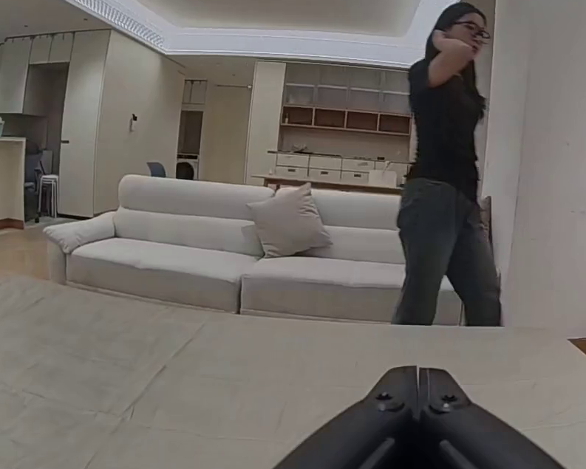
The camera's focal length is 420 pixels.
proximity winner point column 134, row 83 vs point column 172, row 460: Point column 172, row 460
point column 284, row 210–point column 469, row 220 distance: 132 centimetres
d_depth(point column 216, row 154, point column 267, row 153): 96 centimetres
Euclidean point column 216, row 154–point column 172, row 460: 682 centimetres
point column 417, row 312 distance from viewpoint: 158 centimetres
